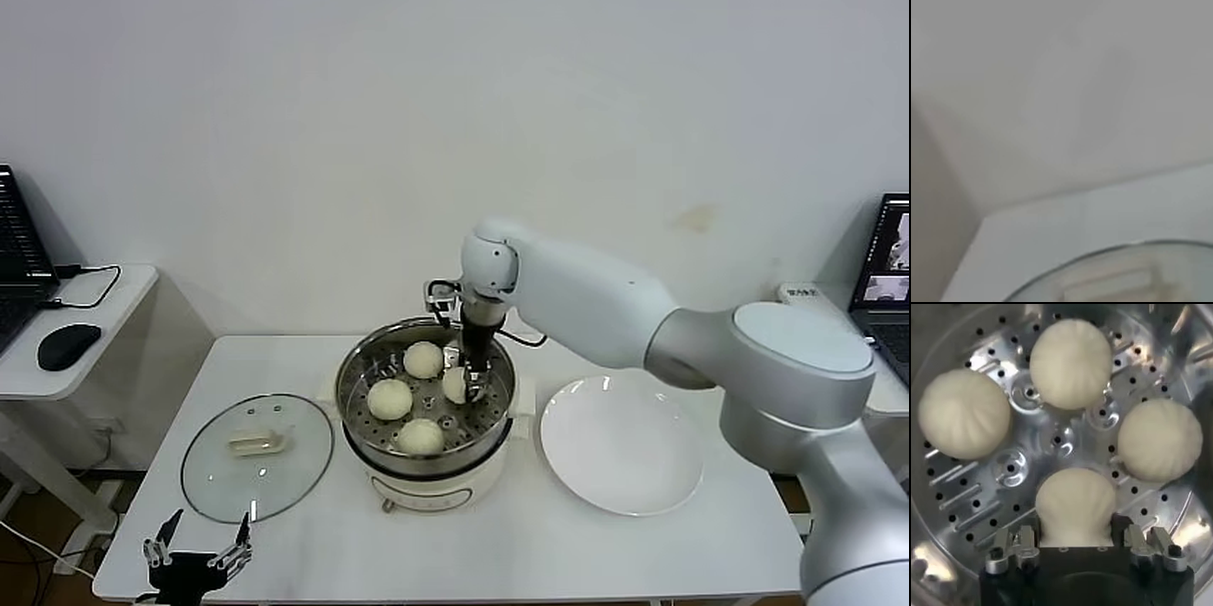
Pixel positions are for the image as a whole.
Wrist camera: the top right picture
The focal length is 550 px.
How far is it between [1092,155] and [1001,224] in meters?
0.148

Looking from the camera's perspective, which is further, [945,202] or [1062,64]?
[945,202]

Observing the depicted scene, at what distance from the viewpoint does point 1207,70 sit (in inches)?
26.41

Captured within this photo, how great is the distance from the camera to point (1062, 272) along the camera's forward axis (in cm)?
54.7

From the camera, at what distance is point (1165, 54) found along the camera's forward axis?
2.203 feet

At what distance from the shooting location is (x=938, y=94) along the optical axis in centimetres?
72.5

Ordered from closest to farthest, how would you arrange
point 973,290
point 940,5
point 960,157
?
1. point 973,290
2. point 940,5
3. point 960,157

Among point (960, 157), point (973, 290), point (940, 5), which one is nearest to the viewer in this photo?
point (973, 290)

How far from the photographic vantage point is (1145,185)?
69.6cm

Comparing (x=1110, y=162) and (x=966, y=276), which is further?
(x=1110, y=162)

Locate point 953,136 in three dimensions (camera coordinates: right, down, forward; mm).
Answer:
(-142, -18, 743)

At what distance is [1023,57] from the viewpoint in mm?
696

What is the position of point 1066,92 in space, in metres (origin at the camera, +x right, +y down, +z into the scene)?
(0.008, -0.072, 0.704)

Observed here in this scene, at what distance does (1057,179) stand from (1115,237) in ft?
0.580

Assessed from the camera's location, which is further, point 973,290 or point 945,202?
point 945,202

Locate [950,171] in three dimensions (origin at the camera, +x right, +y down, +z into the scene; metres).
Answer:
(-0.151, 0.029, 0.761)

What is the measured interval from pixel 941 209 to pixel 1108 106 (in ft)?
0.918

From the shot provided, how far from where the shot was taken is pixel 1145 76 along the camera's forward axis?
0.684m

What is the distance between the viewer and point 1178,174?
2.291ft

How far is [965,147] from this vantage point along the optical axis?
0.747m

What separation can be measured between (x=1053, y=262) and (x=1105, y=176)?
0.623ft

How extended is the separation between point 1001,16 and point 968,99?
0.375ft

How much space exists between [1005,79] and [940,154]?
0.141 meters
